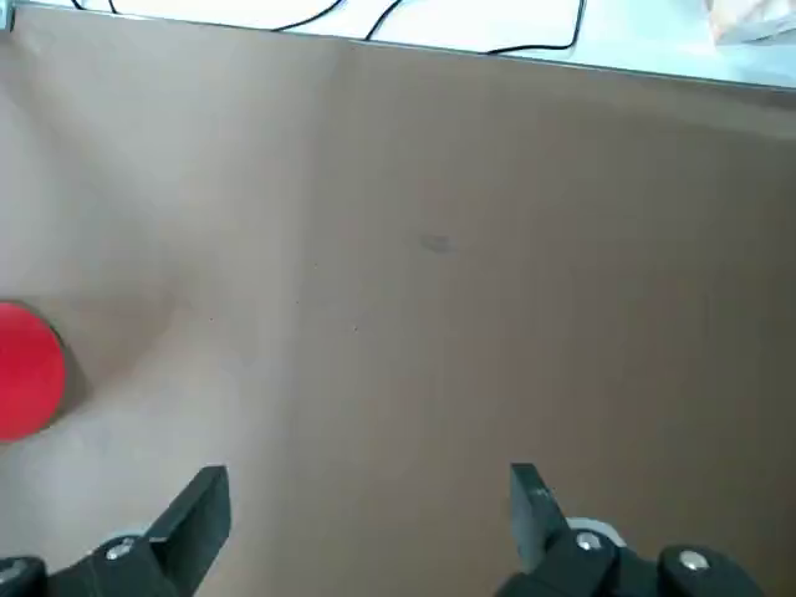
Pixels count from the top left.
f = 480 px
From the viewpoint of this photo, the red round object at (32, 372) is 566 millimeters away.
